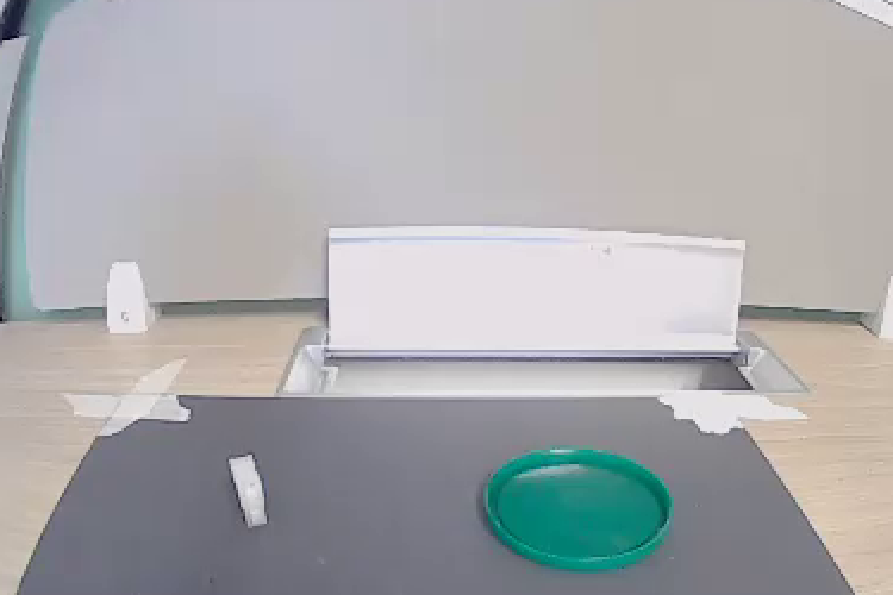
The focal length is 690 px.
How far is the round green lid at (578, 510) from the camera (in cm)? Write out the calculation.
Physical size ≈ 8.4 cm
Edge pixels: (486, 510), (670, 510)
Size in pixels = 670 − 486 = 184 px
Depth = focal length × physical size ÷ size in pixels = 690 × 8.4 ÷ 184 = 31.5 cm
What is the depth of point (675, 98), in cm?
44.8
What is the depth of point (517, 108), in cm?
44.2
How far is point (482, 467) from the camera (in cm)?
33.6
